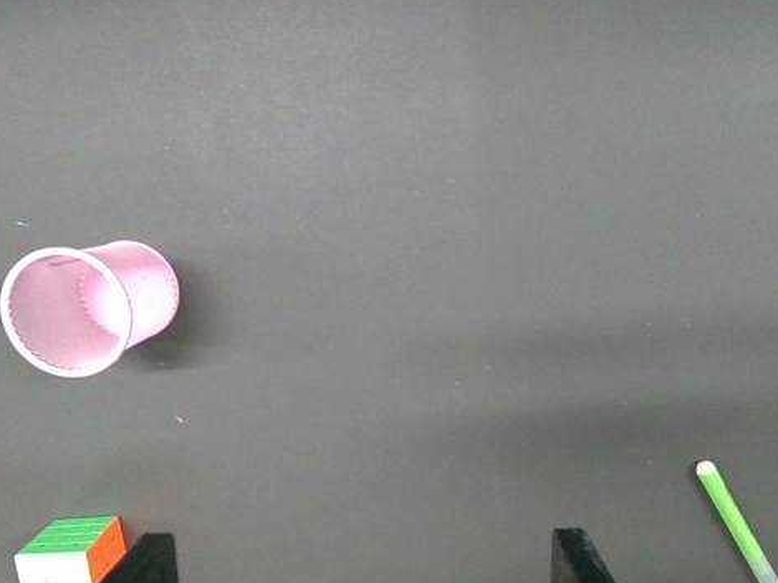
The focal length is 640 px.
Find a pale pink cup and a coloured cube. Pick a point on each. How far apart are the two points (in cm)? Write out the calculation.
Pale pink cup: pixel (76, 307), depth ~ 50.1 cm
Coloured cube: pixel (73, 554), depth ~ 51.4 cm
Offset in the image plane ~ 19.9 cm
Depth offset = 51.4 - 50.1 = 1.3 cm
Total distance = sqrt(offset in the image plane**2 + depth offset**2) = sqrt(19.9**2 + 1.3**2) = 19.9 cm
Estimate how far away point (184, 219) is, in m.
0.51
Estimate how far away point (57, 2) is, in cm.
48.4
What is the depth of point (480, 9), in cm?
47.2
